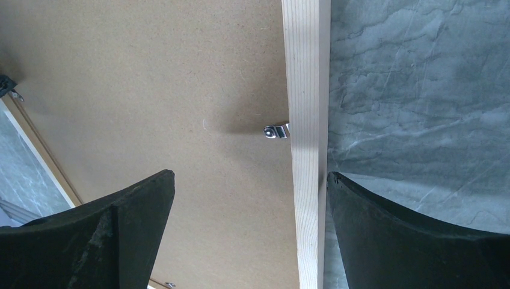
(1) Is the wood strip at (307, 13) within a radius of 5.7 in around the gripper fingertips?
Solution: yes
